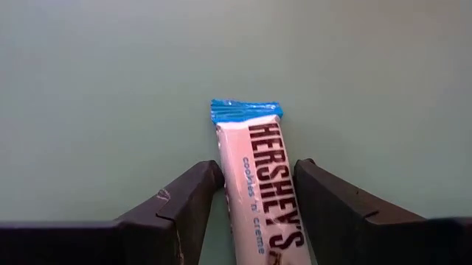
Operator: Which side of the fingers is the white-and-blue bar at 254,192 on, and how far over? (Unit: inches)
Robot: left by 0.1
